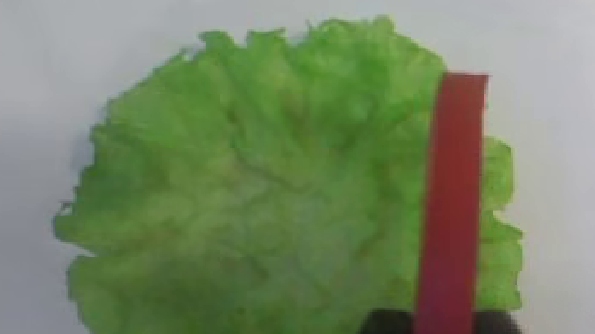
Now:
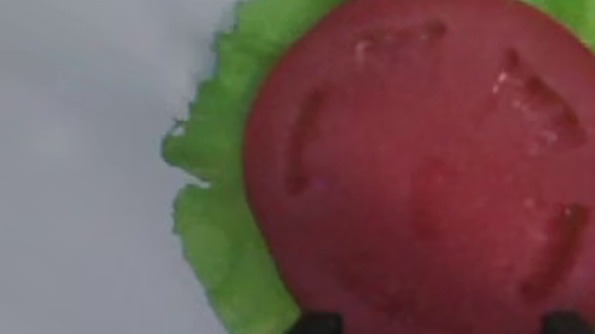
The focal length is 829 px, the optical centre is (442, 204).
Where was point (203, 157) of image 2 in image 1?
[90, 232]
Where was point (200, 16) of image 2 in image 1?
[77, 116]
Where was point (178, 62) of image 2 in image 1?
[61, 156]
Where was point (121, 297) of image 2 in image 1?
out of view
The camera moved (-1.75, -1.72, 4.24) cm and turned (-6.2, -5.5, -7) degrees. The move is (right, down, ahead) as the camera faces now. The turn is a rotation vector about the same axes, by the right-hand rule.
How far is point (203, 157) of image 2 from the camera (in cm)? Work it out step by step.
In image 1: (90, 232)
Lens distortion: small
Without the rotation = (90, 232) rotated by (6.2, 5.5, 7) degrees = (184, 106)
Parallax in y = 106 - 157 = -51 px
Pixels from centre = 106 - 204 = -98 px
Depth = (focal length * move down - pixels from centre * move ahead) / parallax = (829 * (-1.72) - (-98) * 4.24) / (-51) = (-1425.88 - (-415.52)) / (-51) = -1010.36 / (-51) = 19.8 cm
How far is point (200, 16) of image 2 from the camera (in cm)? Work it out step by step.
In image 1: (77, 116)
Lens distortion: small
Without the rotation = (77, 116) rotated by (6.2, 5.5, 7) degrees = (181, -10)
Parallax in y = -10 - 16 = -26 px
Pixels from centre = -10 - 204 = -214 px
Depth = (focal length * move down - pixels from centre * move ahead) / parallax = (829 * (-1.72) - (-214) * 4.24) / (-26) = (-1425.88 - (-907.36)) / (-26) = -518.52 / (-26) = 19.9 cm
